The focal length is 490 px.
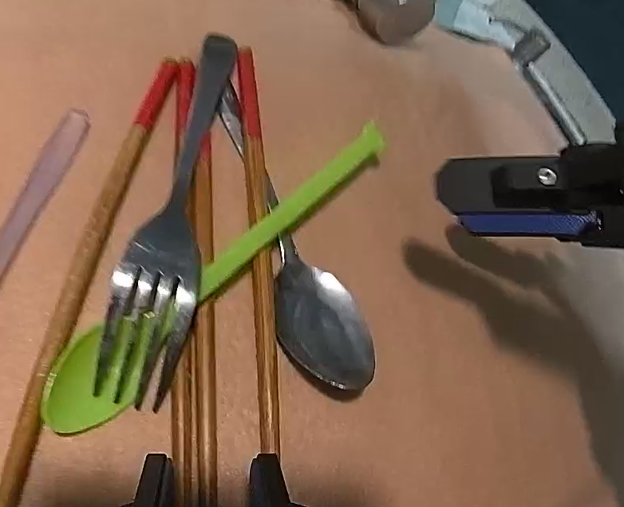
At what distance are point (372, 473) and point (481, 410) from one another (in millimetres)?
63

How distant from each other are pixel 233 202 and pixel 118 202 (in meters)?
0.043

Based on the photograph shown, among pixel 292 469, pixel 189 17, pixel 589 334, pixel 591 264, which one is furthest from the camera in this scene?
pixel 591 264

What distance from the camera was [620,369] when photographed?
0.266 meters

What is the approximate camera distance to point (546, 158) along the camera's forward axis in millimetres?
138

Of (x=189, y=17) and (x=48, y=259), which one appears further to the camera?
(x=189, y=17)

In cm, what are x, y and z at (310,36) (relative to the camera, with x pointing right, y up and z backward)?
(0.4, 12.8, -27.0)

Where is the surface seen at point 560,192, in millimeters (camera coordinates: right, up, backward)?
(76, 21, -136)

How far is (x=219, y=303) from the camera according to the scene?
0.161m

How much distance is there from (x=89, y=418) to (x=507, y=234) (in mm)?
147

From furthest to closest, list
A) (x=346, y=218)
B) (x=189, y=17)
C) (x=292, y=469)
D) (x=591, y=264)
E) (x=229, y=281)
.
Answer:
1. (x=591, y=264)
2. (x=189, y=17)
3. (x=346, y=218)
4. (x=229, y=281)
5. (x=292, y=469)

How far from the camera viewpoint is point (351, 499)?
0.486 feet

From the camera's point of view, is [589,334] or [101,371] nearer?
[101,371]

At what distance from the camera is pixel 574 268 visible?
281mm

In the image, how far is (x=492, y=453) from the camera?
0.185 m

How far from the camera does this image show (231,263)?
0.539ft

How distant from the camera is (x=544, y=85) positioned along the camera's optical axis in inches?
20.78

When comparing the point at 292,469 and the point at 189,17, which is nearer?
the point at 292,469

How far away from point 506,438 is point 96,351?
16.9 centimetres

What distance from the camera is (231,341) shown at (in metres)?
0.157

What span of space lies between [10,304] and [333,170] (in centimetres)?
13.2

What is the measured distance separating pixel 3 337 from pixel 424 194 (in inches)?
7.63

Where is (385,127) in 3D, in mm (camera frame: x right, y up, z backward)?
(40, 67, -253)
